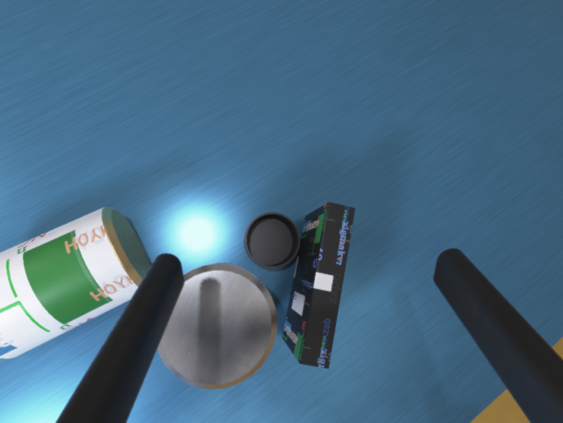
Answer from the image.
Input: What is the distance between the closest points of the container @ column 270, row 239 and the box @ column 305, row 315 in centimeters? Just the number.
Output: 0.5
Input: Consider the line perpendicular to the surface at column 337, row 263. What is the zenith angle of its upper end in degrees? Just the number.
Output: 0
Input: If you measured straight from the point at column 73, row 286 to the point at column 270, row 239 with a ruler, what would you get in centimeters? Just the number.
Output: 16.2
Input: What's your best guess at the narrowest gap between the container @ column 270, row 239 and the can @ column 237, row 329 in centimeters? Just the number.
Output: 1.0
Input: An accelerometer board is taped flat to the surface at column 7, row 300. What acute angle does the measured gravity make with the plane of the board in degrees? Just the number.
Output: 86
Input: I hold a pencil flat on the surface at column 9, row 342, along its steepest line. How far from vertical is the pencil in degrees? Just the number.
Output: 43
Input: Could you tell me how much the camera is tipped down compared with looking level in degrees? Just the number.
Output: 78
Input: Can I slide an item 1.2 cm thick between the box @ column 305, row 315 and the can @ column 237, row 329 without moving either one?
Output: Yes.
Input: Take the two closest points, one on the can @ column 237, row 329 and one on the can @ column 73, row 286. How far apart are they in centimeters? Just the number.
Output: 2.2
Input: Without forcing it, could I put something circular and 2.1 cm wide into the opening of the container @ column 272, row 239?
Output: Yes.
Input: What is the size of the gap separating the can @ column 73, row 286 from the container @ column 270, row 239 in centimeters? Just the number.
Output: 8.0
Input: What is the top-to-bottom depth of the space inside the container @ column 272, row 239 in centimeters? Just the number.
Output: 2.5
